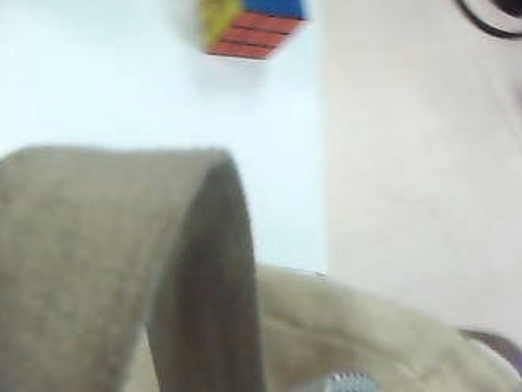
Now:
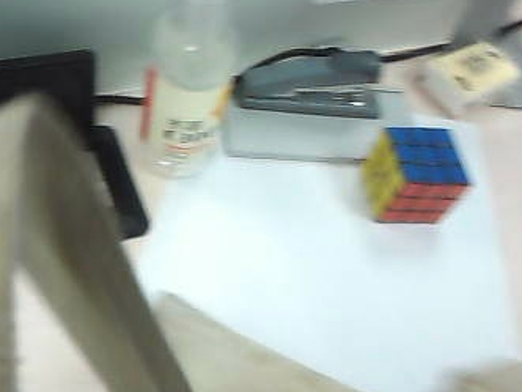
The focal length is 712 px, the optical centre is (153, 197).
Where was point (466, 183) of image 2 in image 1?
[302, 17]
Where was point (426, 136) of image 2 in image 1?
out of view
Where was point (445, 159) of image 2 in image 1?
out of view
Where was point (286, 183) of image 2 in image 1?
[118, 0]
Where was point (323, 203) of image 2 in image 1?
[155, 27]
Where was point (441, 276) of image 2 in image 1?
[264, 114]
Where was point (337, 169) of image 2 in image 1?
out of view
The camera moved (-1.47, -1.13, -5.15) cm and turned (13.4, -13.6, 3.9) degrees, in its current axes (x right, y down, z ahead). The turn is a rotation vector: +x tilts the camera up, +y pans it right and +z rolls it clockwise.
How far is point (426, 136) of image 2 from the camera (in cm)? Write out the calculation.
Match in image 1: out of view, so can't triangulate
Depth ≈ 58.2 cm
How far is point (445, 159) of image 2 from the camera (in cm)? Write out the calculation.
Match in image 1: out of view, so can't triangulate
Depth ≈ 57.0 cm
